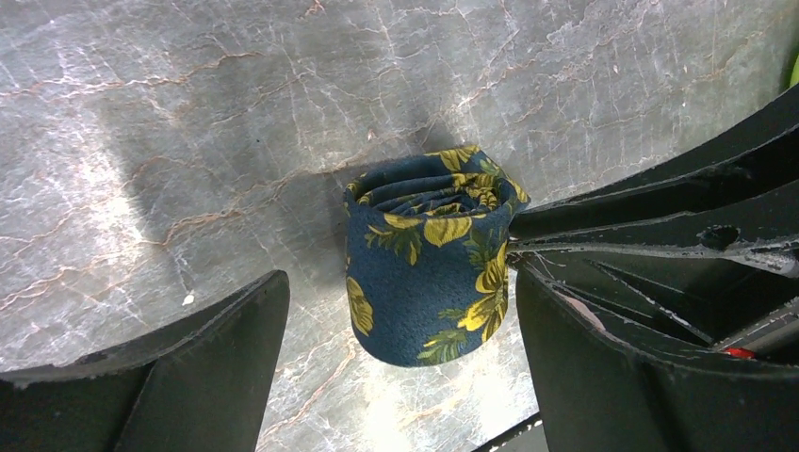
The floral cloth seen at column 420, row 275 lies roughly 0.5 inches from the fingertips.
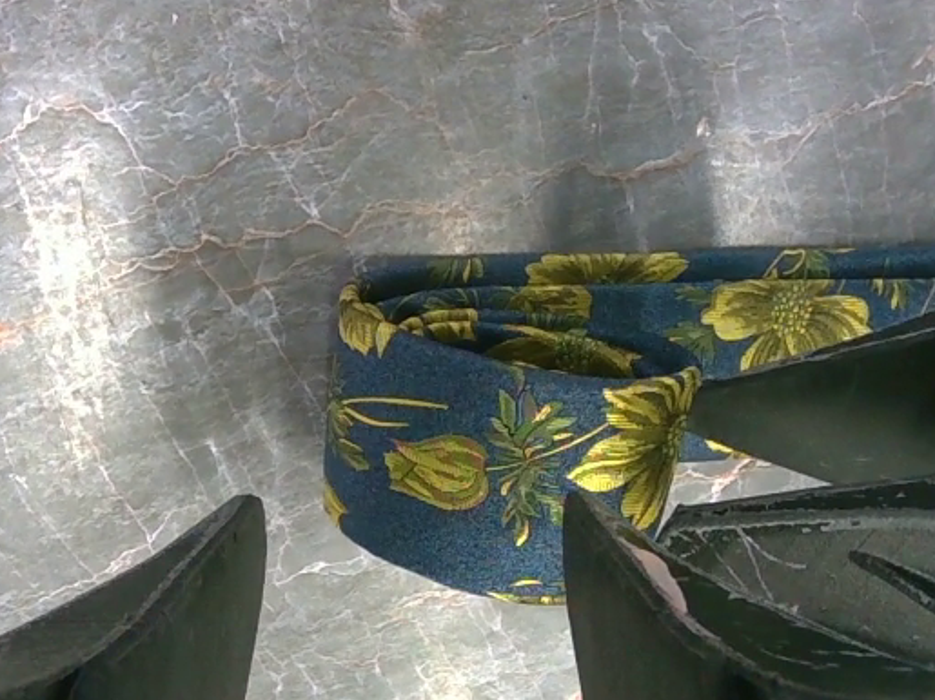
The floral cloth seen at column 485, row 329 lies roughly 2.0 inches from the fingertips.
